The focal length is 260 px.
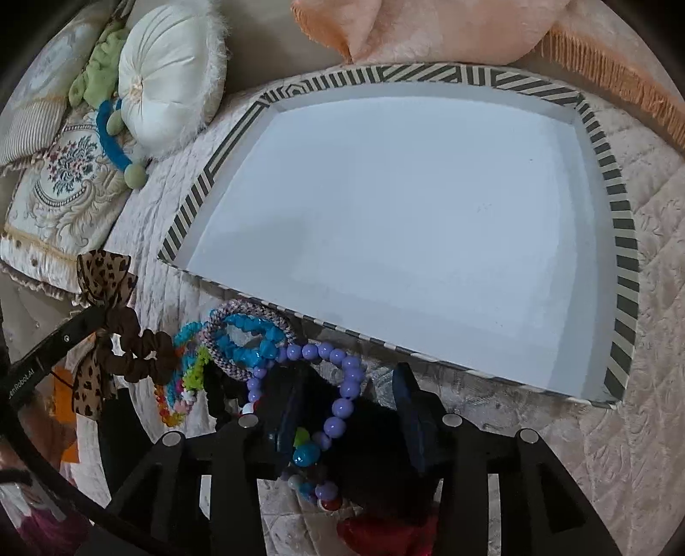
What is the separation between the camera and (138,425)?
0.209 meters

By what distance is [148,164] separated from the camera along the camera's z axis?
475 mm

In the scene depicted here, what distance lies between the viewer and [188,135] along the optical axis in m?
0.340

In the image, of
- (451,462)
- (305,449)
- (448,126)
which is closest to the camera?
(451,462)

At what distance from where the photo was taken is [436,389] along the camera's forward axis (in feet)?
0.397

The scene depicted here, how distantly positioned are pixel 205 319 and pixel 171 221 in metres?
0.187

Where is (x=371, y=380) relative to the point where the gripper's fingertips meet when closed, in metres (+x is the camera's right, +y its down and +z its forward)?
(0.013, 0.004, 0.006)

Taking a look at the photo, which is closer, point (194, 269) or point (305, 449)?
point (305, 449)

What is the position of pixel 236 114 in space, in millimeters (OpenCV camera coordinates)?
(-174, -305, 320)

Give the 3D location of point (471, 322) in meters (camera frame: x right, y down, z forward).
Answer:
(0.063, 0.010, 0.122)

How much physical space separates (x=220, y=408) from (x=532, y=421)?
0.183m

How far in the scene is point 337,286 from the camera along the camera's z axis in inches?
6.12

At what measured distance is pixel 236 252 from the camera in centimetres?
19.9

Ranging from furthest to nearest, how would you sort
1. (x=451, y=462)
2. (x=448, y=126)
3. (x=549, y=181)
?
(x=448, y=126)
(x=549, y=181)
(x=451, y=462)

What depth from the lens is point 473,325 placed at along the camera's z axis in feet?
0.398

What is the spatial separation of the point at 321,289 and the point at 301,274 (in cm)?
2.0

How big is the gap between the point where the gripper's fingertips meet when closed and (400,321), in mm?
39

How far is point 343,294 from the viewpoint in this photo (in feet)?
0.501

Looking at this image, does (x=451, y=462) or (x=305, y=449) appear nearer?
(x=451, y=462)

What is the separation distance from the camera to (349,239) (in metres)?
0.161

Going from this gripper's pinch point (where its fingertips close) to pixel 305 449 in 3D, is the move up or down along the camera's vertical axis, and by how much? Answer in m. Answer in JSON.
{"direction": "down", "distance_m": 0.021}

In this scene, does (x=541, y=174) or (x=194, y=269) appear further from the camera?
(x=194, y=269)

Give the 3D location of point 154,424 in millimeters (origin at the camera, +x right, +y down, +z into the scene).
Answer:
(-189, 120, 191)

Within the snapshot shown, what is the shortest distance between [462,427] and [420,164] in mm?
160

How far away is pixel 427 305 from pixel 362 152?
13.0 centimetres

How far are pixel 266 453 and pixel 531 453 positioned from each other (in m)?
0.081

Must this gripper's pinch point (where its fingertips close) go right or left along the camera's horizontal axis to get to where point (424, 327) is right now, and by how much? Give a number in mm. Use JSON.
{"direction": "right", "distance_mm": 39}
